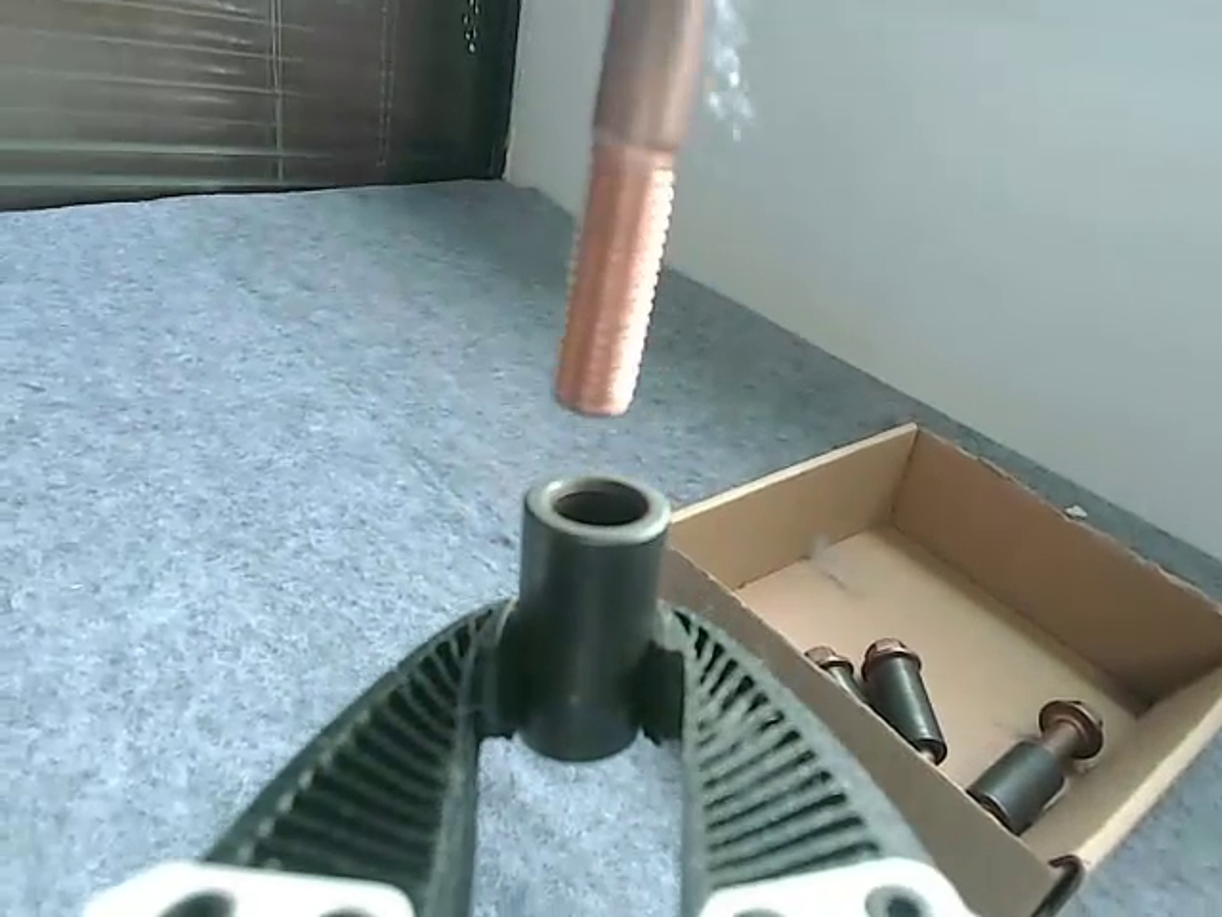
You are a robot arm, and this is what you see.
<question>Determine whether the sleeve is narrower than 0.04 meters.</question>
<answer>Yes</answer>
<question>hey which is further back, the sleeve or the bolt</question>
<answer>The sleeve</answer>
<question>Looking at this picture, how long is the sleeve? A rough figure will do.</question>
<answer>0.04 meters</answer>
